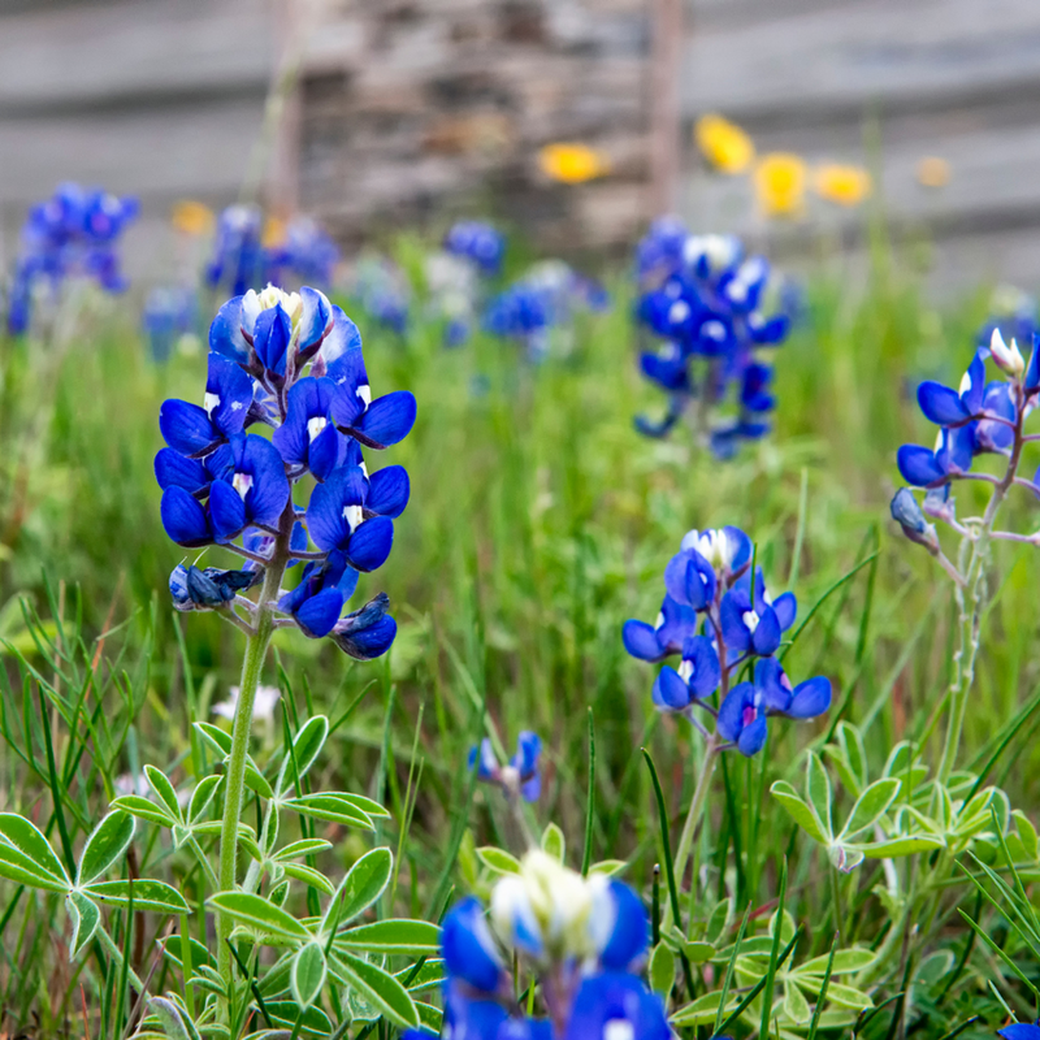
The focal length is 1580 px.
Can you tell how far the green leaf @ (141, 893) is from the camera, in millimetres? Maybe 337 millimetres.
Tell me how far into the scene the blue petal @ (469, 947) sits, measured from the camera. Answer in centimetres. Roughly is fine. Estimated at 25 centimetres.
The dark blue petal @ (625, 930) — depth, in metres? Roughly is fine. Its depth is about 0.25 metres.
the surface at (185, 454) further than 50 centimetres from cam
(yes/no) no
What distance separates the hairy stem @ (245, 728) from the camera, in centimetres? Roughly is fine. Somewhere near 32 centimetres.
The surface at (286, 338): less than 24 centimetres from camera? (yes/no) no
